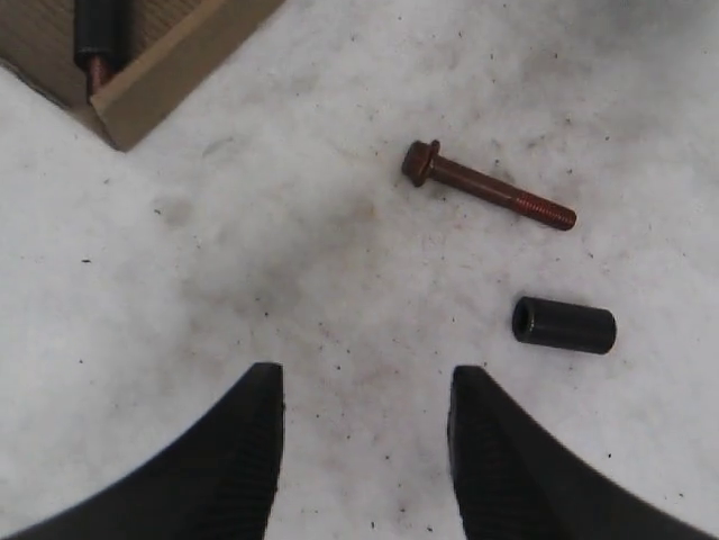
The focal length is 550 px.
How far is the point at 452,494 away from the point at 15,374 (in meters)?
0.16

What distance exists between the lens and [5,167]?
205mm

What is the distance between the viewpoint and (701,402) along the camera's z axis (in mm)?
223

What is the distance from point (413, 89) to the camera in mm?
236

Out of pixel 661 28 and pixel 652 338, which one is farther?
pixel 661 28

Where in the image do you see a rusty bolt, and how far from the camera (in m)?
[485,186], 0.221 m

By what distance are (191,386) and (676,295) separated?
0.20 meters

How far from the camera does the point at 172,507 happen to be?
6.6 cm

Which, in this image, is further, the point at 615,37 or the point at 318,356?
the point at 615,37

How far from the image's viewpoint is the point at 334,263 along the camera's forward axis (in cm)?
21.4

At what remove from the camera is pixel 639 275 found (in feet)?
0.76

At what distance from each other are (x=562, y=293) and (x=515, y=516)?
0.524ft

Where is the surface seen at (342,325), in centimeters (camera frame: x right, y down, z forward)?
(-0.7, 3.0, 20.9)

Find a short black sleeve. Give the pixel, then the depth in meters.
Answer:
(564, 324), 0.206 meters

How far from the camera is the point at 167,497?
6.9cm

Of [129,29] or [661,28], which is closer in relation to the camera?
[129,29]

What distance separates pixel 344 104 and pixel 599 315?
13.0cm

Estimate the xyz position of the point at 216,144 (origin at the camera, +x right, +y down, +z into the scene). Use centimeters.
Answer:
(-5.7, -4.0, 21.8)

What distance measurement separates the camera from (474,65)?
0.24 metres
